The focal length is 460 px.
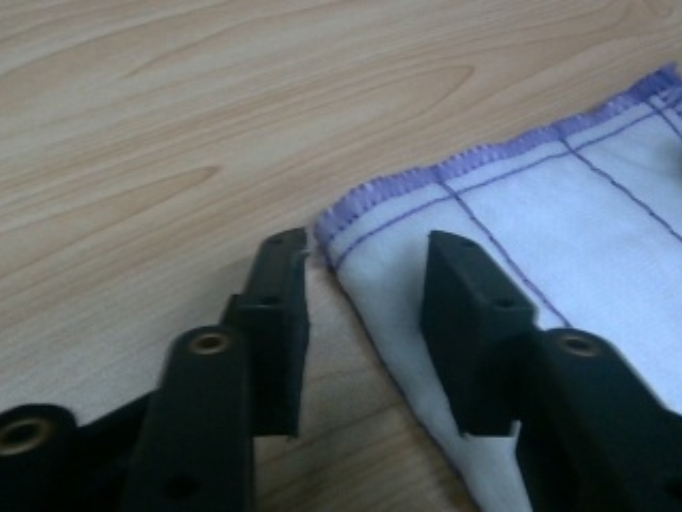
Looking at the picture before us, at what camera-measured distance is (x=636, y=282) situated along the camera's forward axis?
0.347 feet

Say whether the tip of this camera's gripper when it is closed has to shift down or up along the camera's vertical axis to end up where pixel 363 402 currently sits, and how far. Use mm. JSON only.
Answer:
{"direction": "down", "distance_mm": 24}

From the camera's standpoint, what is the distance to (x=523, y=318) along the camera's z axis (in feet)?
0.230

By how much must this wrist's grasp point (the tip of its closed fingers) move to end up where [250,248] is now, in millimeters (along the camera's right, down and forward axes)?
(-28, -9, 3)

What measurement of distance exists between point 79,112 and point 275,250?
0.291 ft

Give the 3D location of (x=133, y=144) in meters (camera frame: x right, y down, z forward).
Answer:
(-0.059, -0.032, 0.129)

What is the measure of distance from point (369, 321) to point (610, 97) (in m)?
0.132

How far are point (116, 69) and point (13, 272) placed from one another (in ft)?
0.242

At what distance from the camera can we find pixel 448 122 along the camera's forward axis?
150 millimetres

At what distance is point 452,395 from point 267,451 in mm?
40

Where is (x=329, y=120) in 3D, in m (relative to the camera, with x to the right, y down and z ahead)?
(-0.004, -0.042, 0.144)

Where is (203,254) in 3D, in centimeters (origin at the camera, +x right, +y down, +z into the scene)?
(-3.4, 0.0, 11.4)

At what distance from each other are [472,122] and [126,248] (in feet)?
0.363

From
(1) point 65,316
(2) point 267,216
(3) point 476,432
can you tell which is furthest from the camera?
(2) point 267,216

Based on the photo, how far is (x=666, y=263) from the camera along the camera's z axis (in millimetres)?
110

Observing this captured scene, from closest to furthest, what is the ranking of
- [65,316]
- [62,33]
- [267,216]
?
1. [65,316]
2. [267,216]
3. [62,33]

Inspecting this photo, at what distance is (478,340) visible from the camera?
0.071 m

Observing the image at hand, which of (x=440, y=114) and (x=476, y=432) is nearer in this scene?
(x=476, y=432)

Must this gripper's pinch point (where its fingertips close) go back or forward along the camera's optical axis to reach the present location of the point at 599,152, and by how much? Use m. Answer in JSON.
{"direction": "forward", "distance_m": 0.022}

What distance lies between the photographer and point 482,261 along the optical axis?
0.273 ft

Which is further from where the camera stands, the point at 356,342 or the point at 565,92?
the point at 565,92

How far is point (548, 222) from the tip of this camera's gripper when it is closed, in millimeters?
48

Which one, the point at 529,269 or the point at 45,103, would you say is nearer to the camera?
the point at 529,269

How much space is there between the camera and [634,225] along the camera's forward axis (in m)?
0.118

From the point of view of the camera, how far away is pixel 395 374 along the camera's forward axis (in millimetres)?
100

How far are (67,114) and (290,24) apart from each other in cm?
8.2

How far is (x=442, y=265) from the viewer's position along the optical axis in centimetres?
8.5
